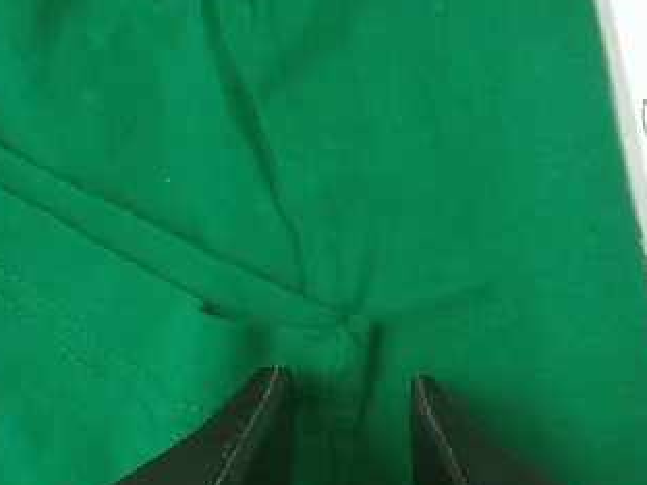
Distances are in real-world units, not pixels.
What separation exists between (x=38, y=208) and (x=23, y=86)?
2.7 cm

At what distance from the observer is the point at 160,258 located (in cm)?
16.3

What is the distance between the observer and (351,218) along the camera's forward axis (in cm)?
15.5

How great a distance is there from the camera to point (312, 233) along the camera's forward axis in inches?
6.17

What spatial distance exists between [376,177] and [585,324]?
4.7 centimetres

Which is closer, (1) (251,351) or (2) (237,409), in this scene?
(2) (237,409)

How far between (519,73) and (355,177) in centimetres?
3.6

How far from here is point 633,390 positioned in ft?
0.46

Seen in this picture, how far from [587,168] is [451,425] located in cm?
6.0

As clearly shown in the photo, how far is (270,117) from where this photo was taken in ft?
0.53

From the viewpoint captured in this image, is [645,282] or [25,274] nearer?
[645,282]

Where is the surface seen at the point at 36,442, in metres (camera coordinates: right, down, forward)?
(-0.058, 0.041, 0.164)

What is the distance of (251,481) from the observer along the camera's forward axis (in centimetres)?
9.6

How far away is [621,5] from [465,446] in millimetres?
98

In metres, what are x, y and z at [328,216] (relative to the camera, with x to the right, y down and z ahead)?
(0.001, -0.005, 0.156)

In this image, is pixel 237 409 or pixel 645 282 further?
pixel 645 282

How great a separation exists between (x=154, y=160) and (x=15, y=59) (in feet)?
0.13

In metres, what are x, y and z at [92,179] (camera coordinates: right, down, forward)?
(-0.048, -0.013, 0.171)

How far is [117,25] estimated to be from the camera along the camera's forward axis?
6.86 inches

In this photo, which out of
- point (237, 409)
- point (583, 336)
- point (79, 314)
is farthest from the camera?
point (79, 314)

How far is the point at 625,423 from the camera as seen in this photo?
13.8 cm

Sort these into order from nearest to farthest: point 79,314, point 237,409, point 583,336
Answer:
point 237,409 < point 583,336 < point 79,314

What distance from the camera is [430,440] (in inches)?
4.30
